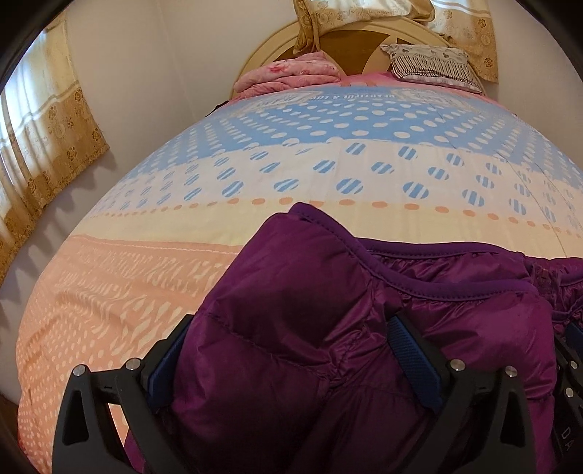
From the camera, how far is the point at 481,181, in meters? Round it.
0.19
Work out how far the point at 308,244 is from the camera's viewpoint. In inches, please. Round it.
4
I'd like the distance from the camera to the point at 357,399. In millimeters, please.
82
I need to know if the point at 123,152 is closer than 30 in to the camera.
no
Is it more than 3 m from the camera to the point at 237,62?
no
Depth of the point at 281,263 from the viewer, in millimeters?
98
